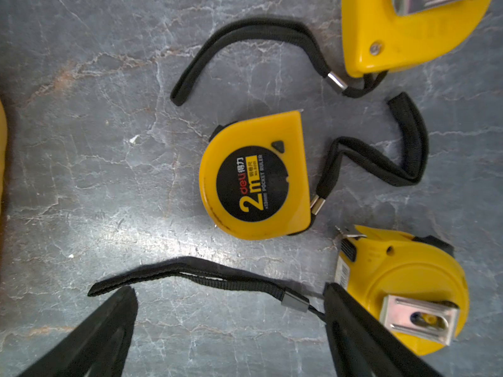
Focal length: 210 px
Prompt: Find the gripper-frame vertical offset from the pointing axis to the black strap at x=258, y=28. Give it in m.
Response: Up: 0.107m.

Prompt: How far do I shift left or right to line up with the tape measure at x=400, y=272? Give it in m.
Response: Right: 0.084m.

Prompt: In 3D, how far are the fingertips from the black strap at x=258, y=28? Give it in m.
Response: 0.131m.

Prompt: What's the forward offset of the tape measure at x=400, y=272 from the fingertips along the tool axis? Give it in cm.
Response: 1.2cm.

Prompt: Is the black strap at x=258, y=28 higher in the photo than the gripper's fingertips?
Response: Yes.

